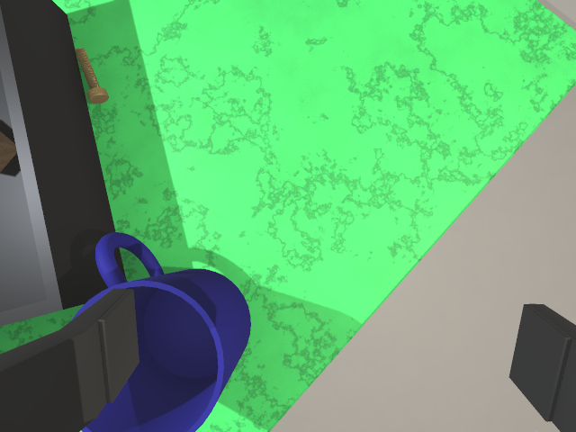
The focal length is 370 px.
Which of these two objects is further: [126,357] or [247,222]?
[247,222]

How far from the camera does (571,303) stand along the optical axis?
3.399ft

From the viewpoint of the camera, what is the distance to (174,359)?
288 millimetres

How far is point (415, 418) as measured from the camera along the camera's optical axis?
102.6cm

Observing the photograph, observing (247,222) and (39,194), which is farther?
(247,222)

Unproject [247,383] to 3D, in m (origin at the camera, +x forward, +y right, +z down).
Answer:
(0.289, -0.031, 0.130)

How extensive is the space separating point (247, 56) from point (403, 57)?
12.8cm

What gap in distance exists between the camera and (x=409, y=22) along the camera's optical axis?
0.308 metres

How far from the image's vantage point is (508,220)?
3.479 feet

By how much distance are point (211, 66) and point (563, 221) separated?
1.135 m

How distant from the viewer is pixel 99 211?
0.285m

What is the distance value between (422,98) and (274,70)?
0.403 ft

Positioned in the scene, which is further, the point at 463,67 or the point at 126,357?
the point at 463,67

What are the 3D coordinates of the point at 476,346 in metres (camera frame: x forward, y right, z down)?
(1.035, 0.524, 0.364)

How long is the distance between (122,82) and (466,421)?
1.163 meters

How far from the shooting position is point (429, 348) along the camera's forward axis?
40.92 inches

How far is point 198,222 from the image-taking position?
0.985ft
